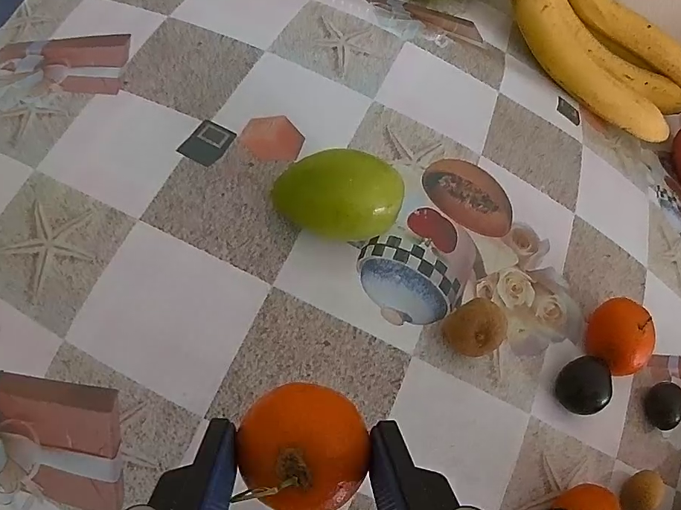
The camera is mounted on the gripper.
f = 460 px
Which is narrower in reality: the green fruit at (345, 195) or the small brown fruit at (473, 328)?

the small brown fruit

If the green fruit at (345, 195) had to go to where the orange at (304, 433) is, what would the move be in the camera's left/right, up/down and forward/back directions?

1.7 cm to the left, 7.6 cm down, 6.2 cm back

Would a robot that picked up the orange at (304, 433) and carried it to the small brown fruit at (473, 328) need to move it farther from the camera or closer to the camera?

farther

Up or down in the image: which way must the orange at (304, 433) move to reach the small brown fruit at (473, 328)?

up

